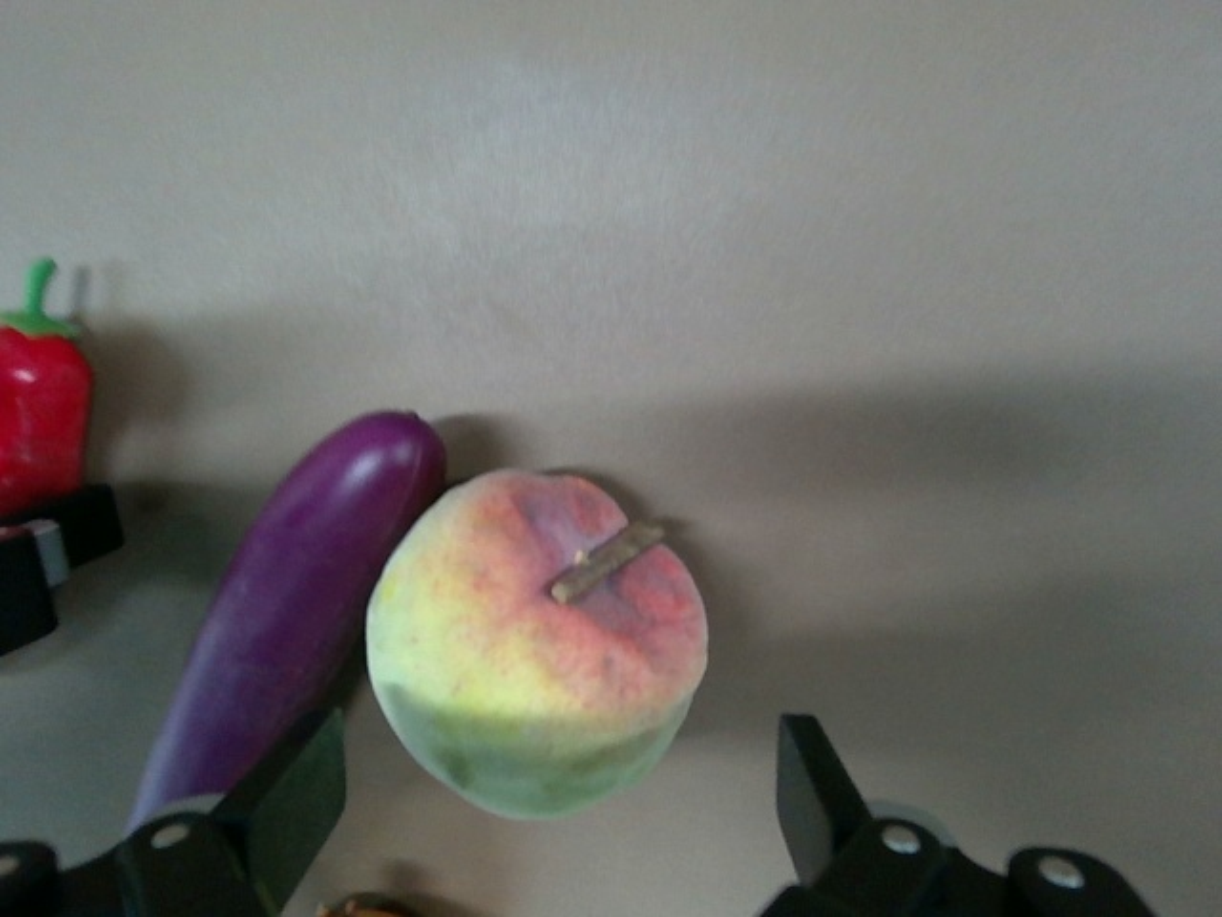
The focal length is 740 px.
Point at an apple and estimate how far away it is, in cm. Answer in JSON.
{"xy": [537, 702], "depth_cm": 14.4}
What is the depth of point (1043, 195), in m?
0.17
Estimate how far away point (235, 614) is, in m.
0.20
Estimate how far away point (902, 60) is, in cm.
17.5
